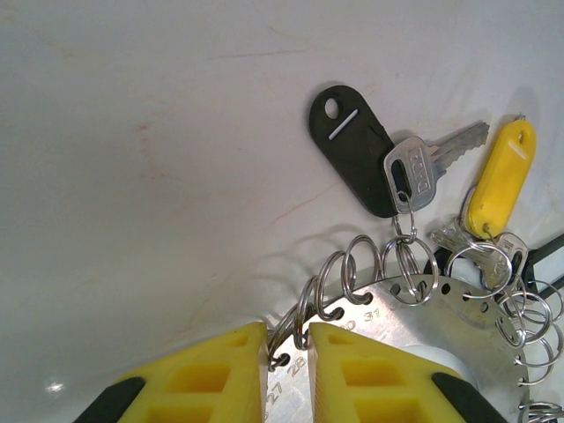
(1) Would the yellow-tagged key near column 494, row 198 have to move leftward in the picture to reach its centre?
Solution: Yes
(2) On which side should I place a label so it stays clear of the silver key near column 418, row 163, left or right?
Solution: Left
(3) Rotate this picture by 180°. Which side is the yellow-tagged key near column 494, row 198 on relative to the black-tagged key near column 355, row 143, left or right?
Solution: Left
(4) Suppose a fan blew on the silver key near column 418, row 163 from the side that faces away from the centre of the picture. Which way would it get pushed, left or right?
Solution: Left
